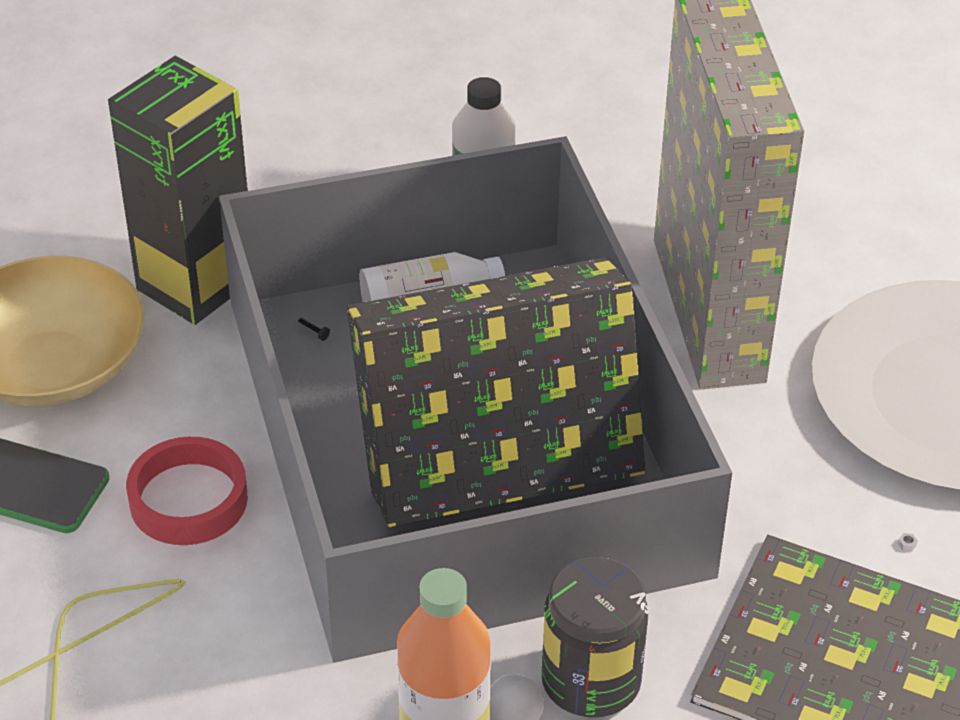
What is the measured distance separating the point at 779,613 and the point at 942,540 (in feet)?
0.517

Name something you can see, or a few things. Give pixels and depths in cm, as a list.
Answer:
- bolt (320, 331): 173.5 cm
- bowl (64, 328): 174.9 cm

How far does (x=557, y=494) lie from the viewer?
5.319 feet

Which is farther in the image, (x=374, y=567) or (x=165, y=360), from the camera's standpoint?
(x=165, y=360)

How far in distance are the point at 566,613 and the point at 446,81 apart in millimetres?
745

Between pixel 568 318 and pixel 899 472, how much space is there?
31.3 cm

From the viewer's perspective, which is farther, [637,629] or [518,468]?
[518,468]

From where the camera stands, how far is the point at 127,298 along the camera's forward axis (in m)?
1.732

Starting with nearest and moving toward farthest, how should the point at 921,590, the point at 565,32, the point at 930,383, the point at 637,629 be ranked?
the point at 637,629
the point at 921,590
the point at 930,383
the point at 565,32

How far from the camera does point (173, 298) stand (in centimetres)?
175.5

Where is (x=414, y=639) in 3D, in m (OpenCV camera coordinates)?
(-0.042, 0.181, 1.331)

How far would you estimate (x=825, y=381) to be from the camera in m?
1.690

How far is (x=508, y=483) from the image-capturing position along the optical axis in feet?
5.175

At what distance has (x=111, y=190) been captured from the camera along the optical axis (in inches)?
74.17

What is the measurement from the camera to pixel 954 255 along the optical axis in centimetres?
182.8

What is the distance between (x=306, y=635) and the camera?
152.5 cm

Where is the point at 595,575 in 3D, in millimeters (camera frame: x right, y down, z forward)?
(81, 150, 1437)

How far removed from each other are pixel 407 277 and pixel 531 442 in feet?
0.747
